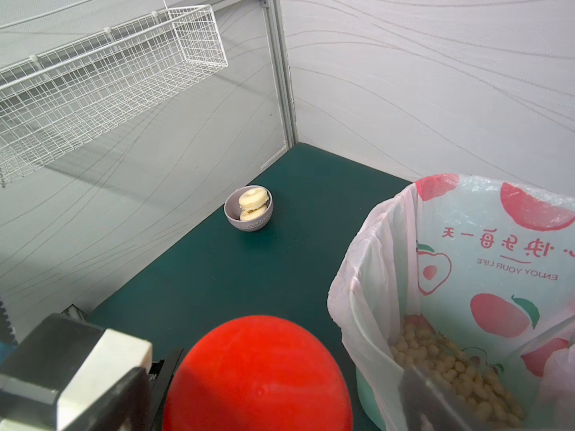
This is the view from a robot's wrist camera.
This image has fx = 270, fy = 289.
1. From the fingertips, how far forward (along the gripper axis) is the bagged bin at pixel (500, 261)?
181 mm
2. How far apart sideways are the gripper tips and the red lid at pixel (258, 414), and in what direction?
left by 5 mm
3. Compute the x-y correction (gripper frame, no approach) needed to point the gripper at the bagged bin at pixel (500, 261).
right by 241 mm; down by 68 mm
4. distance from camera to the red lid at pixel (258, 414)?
87 mm
